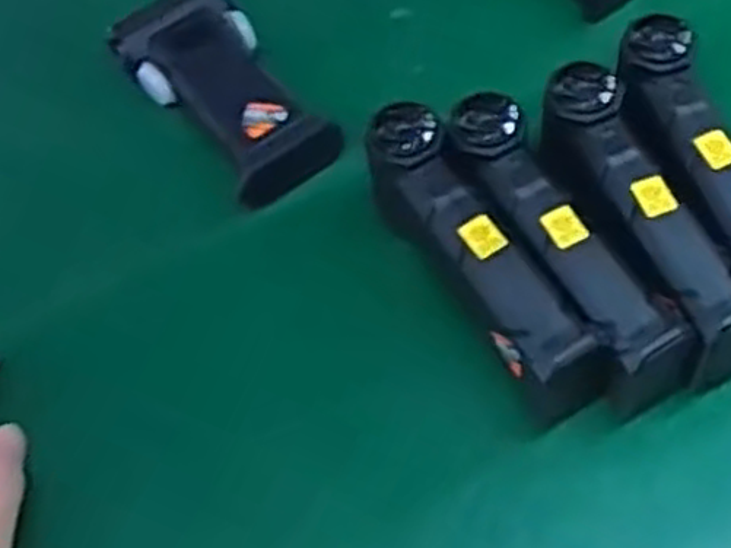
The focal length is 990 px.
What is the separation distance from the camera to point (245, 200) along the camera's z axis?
53.4 centimetres

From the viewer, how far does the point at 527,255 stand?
0.431m

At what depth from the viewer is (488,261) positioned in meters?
0.432

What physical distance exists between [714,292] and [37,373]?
328mm

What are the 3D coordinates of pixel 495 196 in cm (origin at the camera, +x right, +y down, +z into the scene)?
(5.9, -3.5, 44.5)

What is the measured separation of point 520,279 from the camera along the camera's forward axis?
1.399ft

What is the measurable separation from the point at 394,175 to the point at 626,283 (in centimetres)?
11.7

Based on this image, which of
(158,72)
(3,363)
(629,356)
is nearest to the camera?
(629,356)

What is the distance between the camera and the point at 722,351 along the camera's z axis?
0.414m

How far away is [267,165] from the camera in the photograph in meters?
0.532

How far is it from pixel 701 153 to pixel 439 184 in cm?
12.1

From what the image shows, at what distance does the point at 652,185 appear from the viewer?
436 mm

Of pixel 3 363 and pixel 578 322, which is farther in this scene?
pixel 3 363

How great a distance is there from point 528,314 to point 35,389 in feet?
0.823

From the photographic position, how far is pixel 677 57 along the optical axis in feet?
1.522

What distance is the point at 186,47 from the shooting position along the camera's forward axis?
57.0 centimetres

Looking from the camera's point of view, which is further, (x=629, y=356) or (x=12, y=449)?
(x=12, y=449)

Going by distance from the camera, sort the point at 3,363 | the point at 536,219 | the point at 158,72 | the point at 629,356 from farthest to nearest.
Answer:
1. the point at 158,72
2. the point at 3,363
3. the point at 536,219
4. the point at 629,356

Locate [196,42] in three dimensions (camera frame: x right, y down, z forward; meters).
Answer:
(-0.097, -0.133, 0.568)

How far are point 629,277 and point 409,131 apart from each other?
12.2cm

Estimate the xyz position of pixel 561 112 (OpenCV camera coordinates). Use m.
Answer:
(0.093, -0.076, 0.457)

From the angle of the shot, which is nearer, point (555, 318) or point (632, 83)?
point (555, 318)

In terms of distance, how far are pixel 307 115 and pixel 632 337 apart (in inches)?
8.71
